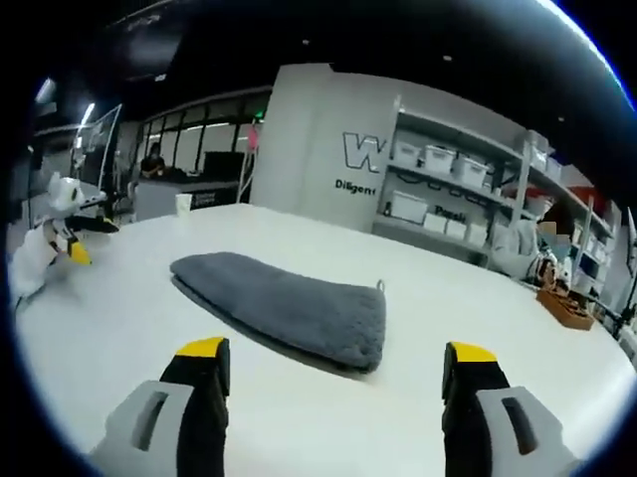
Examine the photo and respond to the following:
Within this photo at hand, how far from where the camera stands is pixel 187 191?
1.808 meters

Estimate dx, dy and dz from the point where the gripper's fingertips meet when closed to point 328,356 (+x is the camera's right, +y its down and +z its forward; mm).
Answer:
(-11, 75, 100)

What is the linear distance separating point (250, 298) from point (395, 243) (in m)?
0.753

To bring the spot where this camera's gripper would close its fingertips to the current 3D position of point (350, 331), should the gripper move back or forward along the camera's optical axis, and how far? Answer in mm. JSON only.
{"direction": "forward", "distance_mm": 134}

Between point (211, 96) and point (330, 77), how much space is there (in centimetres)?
262.5

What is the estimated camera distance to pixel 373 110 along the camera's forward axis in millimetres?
2214

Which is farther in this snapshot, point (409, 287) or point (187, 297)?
point (409, 287)

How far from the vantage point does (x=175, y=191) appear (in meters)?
1.682

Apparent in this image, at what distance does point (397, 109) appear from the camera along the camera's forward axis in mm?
1622

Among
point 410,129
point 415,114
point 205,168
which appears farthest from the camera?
point 205,168

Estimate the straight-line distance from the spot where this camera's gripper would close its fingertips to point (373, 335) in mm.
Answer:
154

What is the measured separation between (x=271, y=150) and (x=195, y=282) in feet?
8.635

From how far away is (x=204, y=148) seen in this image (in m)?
3.355

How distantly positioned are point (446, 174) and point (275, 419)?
2090 mm

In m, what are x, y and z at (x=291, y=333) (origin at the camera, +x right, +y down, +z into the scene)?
(-0.047, 0.109, 0.248)

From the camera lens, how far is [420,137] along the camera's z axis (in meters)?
2.125

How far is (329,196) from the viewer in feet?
8.674

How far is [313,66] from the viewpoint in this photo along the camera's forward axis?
2.067m

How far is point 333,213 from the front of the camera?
2691 mm

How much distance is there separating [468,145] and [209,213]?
2.605m

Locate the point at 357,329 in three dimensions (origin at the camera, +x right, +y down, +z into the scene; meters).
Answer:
(0.039, 0.110, 0.266)

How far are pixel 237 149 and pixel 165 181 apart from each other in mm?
1854

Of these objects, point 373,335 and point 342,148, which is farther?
point 342,148

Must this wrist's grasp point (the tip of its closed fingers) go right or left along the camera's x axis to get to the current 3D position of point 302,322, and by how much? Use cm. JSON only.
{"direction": "left", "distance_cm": 4.7}

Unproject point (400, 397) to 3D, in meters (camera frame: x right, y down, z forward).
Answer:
(0.087, 0.183, 0.197)

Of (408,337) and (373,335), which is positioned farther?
(408,337)

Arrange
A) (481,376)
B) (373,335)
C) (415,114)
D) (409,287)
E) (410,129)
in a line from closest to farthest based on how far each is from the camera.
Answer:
(481,376) → (373,335) → (409,287) → (415,114) → (410,129)
